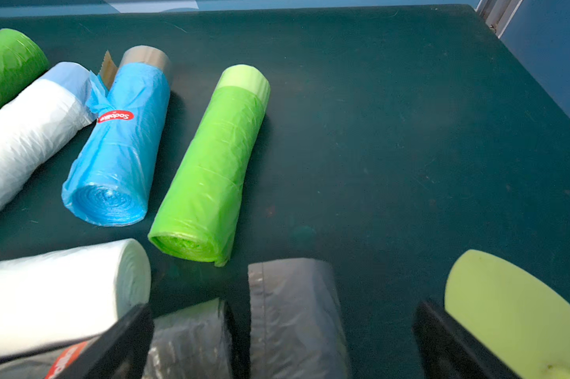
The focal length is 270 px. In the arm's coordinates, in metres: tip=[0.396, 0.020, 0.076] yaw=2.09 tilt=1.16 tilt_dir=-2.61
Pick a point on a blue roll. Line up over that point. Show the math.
Blue roll: at (107, 186)
Going straight down, the gripper lands at: (285, 337)
Gap right in the picture ≈ -0.107 m
Gap up in the picture ≈ 0.076 m
Picture right, in the arm's axes = (cos(yaw), sin(yaw)) = (cos(2.09), sin(2.09)) = (-0.496, 0.868)
Picture up, in the arm's axes = (-sin(yaw), cos(yaw)) = (-0.868, -0.496)
Move = gap right · picture right + gap up · picture up = -0.107 · (-0.496, 0.868) + 0.076 · (-0.868, -0.496) = (-0.013, -0.131) m
Target = tip + move = (0.396, 0.020) + (-0.013, -0.131) = (0.383, -0.111) m
Distance to move = √((-0.013)² + (-0.131)²) = 0.132 m
Lined up before the move (within 0.02 m)? 0.132 ≥ 0.02, so no
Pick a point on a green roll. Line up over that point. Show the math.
Green roll: at (191, 233)
Going straight down, the gripper lands at: (285, 337)
Gap right in the picture ≈ -0.050 m
Gap up in the picture ≈ 0.047 m
Picture right, in the arm's axes = (cos(yaw), sin(yaw)) = (cos(2.09), sin(2.09)) = (-0.496, 0.868)
Picture up, in the arm's axes = (-sin(yaw), cos(yaw)) = (-0.868, -0.496)
Move = gap right · picture right + gap up · picture up = -0.050 · (-0.496, 0.868) + 0.047 · (-0.868, -0.496) = (-0.016, -0.067) m
Target = tip + move = (0.396, 0.020) + (-0.016, -0.067) = (0.380, -0.047) m
Distance to move = √((-0.016)² + (-0.067)²) = 0.069 m
Lined up before the move (within 0.02 m)? 0.069 ≥ 0.02, so no
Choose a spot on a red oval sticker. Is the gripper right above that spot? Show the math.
Red oval sticker: at (120, 113)
Going straight down, the gripper lands at: (285, 337)
Gap right in the picture ≈ -0.116 m
Gap up in the picture ≈ 0.131 m
Picture right, in the arm's axes = (cos(yaw), sin(yaw)) = (cos(2.09), sin(2.09)) = (-0.496, 0.868)
Picture up, in the arm's axes = (-sin(yaw), cos(yaw)) = (-0.868, -0.496)
Move = gap right · picture right + gap up · picture up = -0.116 · (-0.496, 0.868) + 0.131 · (-0.868, -0.496) = (-0.056, -0.166) m
Target = tip + move = (0.396, 0.020) + (-0.056, -0.166) = (0.340, -0.146) m
Distance to move = √((-0.056)² + (-0.166)²) = 0.175 m
Lined up (within 0.02 m)? 0.175 ≥ 0.02, so no
